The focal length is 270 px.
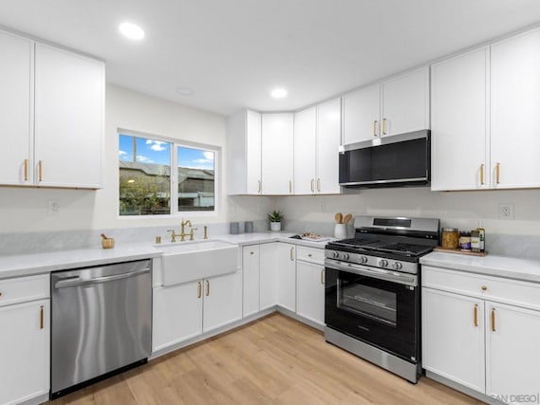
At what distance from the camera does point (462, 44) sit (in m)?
2.11

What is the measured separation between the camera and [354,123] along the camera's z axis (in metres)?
2.85

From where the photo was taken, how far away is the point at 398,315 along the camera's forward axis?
2.20 metres

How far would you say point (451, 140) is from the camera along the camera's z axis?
2255 millimetres

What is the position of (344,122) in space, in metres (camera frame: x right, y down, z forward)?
(0.80, -0.85, 2.93)

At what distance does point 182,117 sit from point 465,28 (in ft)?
8.93

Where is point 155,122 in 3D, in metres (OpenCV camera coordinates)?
(-1.29, -0.89, 2.97)

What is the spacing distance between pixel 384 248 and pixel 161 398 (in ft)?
6.79

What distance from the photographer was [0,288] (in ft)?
5.16

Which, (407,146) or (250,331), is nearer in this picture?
(407,146)

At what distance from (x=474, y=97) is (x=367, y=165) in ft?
3.07

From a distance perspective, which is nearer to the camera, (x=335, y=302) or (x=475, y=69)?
(x=475, y=69)

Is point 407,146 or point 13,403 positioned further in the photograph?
point 407,146

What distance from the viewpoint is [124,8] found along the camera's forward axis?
5.27ft

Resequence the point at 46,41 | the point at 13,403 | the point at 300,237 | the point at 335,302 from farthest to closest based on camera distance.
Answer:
the point at 300,237 > the point at 335,302 > the point at 46,41 > the point at 13,403

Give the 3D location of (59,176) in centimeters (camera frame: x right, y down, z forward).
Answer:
(-162, -20, 200)

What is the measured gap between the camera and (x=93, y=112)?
2.15 metres

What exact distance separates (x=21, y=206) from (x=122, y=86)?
1.45 meters

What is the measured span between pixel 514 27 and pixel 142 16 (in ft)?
8.16

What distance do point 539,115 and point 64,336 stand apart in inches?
140

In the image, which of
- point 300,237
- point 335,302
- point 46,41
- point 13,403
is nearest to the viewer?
point 13,403

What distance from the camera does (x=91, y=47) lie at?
2018 mm

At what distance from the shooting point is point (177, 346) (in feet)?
8.10
